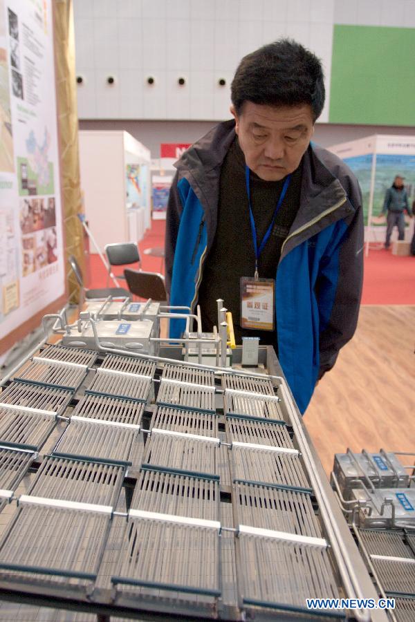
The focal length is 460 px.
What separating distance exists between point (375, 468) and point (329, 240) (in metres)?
0.95

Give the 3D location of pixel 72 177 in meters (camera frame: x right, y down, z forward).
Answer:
(-1.48, -1.45, 5.00)

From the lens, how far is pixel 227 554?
2.03ft

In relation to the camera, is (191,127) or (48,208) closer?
(48,208)

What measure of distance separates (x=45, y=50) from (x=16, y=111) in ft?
3.40

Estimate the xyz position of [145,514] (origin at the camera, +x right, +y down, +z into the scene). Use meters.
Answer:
(-0.09, 0.29, 0.64)

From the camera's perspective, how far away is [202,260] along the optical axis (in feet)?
5.53

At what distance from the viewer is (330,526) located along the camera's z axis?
2.19 feet

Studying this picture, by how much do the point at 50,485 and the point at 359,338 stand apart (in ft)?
14.6

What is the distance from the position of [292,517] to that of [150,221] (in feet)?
42.2

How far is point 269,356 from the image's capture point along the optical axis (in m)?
1.35

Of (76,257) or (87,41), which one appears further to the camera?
(87,41)

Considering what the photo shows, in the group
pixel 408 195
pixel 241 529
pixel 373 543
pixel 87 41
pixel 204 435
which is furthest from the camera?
pixel 87 41

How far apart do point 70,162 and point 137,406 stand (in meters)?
4.58

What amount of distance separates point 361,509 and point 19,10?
373cm

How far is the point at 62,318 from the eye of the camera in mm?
1270

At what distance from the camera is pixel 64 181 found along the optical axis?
4.91 metres

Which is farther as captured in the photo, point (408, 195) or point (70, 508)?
point (408, 195)

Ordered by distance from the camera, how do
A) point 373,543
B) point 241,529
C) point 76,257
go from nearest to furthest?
point 241,529, point 373,543, point 76,257

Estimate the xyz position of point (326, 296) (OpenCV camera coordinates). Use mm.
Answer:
(448, -53, 1720)

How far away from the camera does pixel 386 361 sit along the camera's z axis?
13.7ft

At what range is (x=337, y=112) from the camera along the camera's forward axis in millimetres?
13023

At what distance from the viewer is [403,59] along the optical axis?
505 inches
